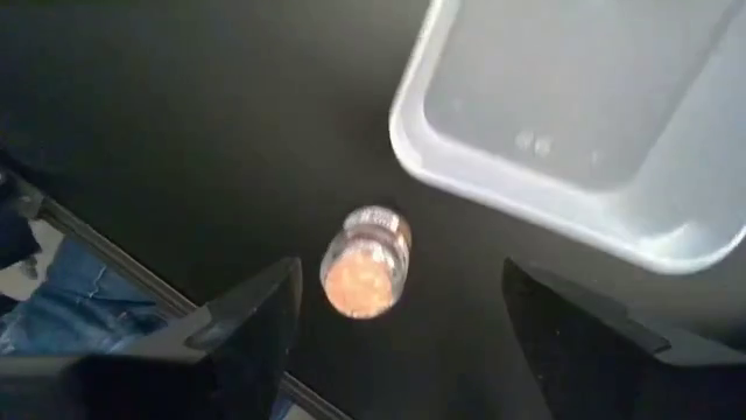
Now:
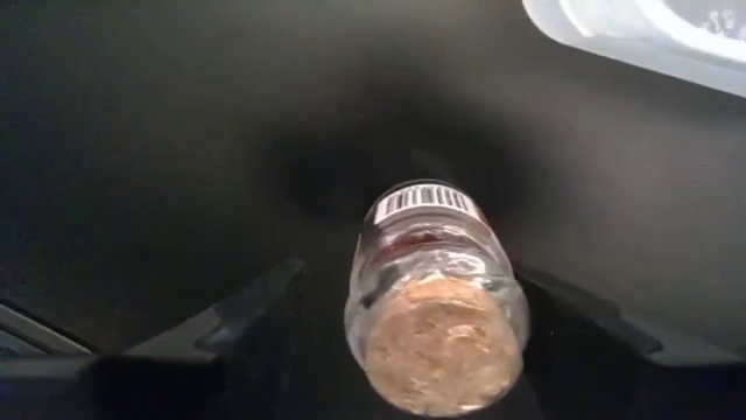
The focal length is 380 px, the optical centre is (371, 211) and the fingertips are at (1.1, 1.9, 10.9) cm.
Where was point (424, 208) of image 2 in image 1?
[368, 222]
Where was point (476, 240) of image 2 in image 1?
[386, 240]
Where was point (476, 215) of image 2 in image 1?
[395, 229]
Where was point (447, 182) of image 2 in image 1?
[393, 209]
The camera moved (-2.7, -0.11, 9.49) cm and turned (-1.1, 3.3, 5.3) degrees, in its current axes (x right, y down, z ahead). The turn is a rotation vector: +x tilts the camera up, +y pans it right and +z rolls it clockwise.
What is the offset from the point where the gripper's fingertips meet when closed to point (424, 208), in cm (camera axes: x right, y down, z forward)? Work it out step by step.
Match in image 1: (368, 222)
Lens distortion: small
Without the rotation = (368, 222) rotated by (1.1, -3.3, -5.3) degrees = (347, 216)
Parallax in x = 347 - 424 = -77 px
Pixels from centre = 347 - 371 = -24 px
Depth = (focal length * move right - pixels from centre * move ahead) / parallax = (380 * (-2.7) - (-24) * 9.49) / (-77) = (-1026 - (-227.76)) / (-77) = -798.24 / (-77) = 10.4 cm
Right of the camera = (x - centre x) * depth / focal length = (424 - 371) * 10.4 / 380 = 1.5 cm
Down from the camera = (y - centre y) * depth / focal length = (208 - 211) * 10.4 / 380 = -0.1 cm
Offset = (right, down, depth) - fingertips = (1.5, -0.1, 10.4) - (1.1, 1.9, 10.9) = (0.4, -2.0, -0.5) cm
Would the fingertips close on that exact spot? no
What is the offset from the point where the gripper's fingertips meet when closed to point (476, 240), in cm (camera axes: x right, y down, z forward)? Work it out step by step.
Match in image 1: (386, 240)
Lens distortion: small
Without the rotation = (386, 240) rotated by (1.1, -3.3, -5.3) degrees = (366, 232)
Parallax in x = 366 - 476 = -110 px
Pixels from centre = 366 - 371 = -5 px
Depth = (focal length * move right - pixels from centre * move ahead) / parallax = (380 * (-2.7) - (-5) * 9.49) / (-110) = (-1026 - (-47.45)) / (-110) = -978.55 / (-110) = 8.9 cm
Right of the camera = (x - centre x) * depth / focal length = (476 - 371) * 8.9 / 380 = 2.5 cm
Down from the camera = (y - centre y) * depth / focal length = (240 - 211) * 8.9 / 380 = 0.7 cm
Offset = (right, down, depth) - fingertips = (2.5, 0.7, 8.9) - (1.1, 1.9, 10.9) = (1.4, -1.2, -2.0) cm
Would the fingertips close on that exact spot? maybe
